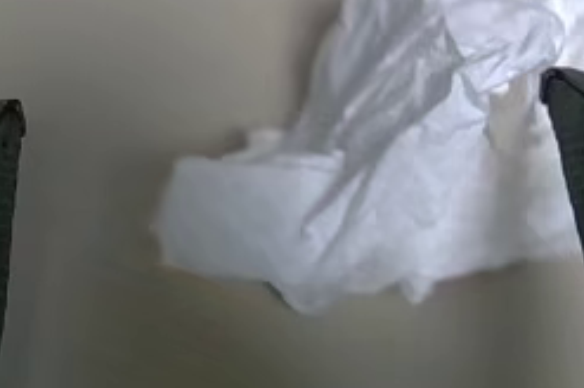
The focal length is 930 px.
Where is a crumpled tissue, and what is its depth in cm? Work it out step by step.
Position in the image: (417, 128)
Opposite edges: (328, 31), (560, 257)
Span in the image = √((560 − 328)² + (257 − 31)²) = 324 px
Real span ≈ 5.3 cm
Distance = focal length × real span ÷ span in the image = 930 × 5.3 ÷ 324 = 15.2 cm
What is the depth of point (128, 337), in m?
0.144
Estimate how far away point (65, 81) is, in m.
0.169
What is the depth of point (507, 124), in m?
0.149
